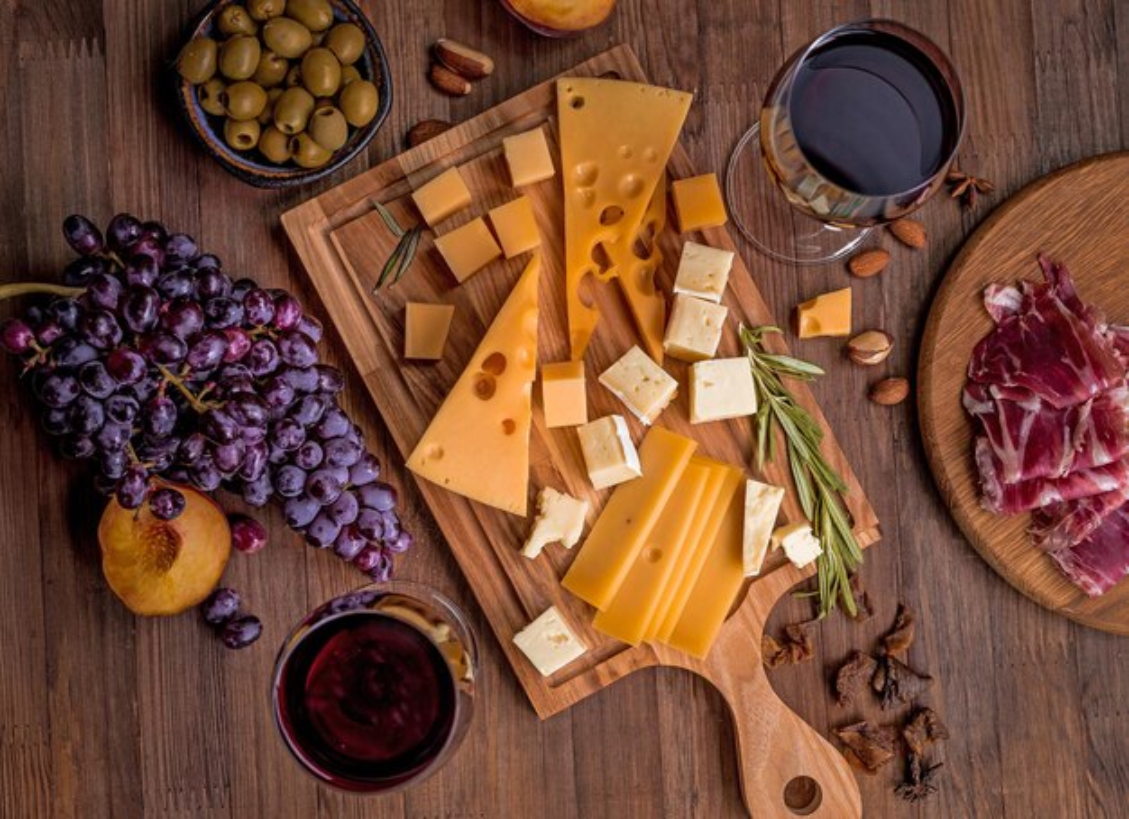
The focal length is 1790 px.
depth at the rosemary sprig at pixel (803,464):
97.5cm
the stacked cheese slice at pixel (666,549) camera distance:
96.5cm
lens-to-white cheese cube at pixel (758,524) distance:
96.3cm
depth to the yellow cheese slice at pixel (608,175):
97.3cm
